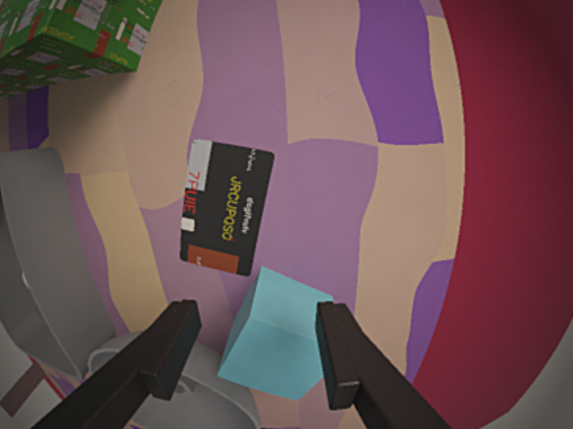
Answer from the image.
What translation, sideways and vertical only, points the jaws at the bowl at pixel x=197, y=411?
0.081 meters to the left, then 0.186 meters down
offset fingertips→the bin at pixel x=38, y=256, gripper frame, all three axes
0.177 meters to the left, then 0.004 meters up, then 0.029 meters forward
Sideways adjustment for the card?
0.027 meters to the left
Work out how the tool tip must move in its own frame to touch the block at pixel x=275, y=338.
0.007 meters to the right, then 0.028 meters down, then 0.018 meters forward
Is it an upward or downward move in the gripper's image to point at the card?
Up
